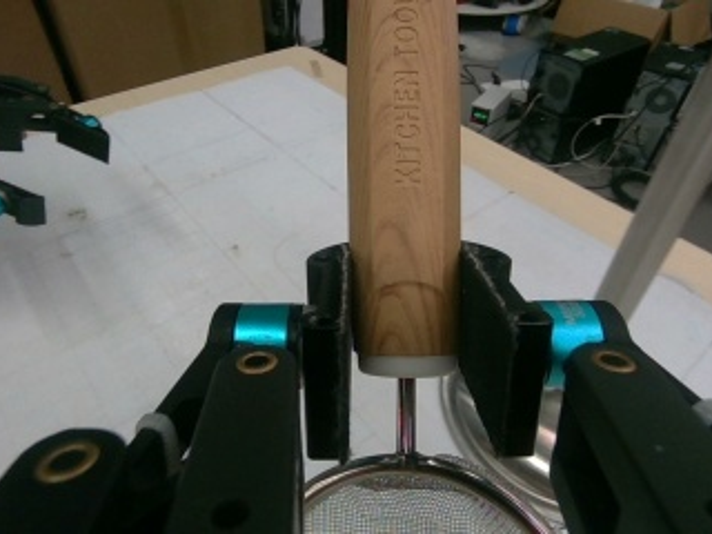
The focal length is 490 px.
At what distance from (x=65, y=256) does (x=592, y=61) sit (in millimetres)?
1542

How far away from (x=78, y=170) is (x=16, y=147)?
154 mm

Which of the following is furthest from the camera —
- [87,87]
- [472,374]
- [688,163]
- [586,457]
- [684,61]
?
[87,87]

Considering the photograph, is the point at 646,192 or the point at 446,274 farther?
the point at 646,192

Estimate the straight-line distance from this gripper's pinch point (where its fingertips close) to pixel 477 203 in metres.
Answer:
0.350

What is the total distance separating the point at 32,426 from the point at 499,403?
30.9 cm

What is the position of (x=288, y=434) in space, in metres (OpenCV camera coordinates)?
(-0.008, 0.019, 0.054)

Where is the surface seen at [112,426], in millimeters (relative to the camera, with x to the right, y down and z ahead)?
(-144, 94, 284)

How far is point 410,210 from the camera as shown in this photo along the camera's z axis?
9.2 cm

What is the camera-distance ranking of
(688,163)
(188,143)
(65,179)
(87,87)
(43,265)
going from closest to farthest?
(688,163) → (43,265) → (65,179) → (188,143) → (87,87)

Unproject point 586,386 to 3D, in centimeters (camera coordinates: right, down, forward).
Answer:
(2.9, 1.5, 6.2)

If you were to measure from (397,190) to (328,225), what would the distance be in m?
0.329

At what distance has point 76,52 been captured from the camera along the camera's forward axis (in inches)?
60.80

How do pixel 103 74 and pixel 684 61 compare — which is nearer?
pixel 684 61

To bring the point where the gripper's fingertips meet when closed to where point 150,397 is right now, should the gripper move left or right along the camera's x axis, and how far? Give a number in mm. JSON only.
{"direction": "left", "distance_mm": 136}

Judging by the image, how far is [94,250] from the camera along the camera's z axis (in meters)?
0.397

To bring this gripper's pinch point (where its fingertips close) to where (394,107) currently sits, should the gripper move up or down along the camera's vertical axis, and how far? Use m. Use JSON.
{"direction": "up", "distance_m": 0.038}

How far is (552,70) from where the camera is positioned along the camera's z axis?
1532mm

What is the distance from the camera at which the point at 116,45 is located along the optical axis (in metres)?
1.613

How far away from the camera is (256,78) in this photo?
64.3cm

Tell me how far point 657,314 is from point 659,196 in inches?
7.34

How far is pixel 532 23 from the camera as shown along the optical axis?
2.682 m

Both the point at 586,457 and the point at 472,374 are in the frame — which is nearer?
the point at 586,457

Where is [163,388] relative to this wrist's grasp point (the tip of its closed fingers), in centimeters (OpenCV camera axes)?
(-12.9, 7.0, 19.1)

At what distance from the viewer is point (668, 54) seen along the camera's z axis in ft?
4.992

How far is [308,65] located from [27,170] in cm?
40.2

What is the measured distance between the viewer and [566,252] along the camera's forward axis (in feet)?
1.283
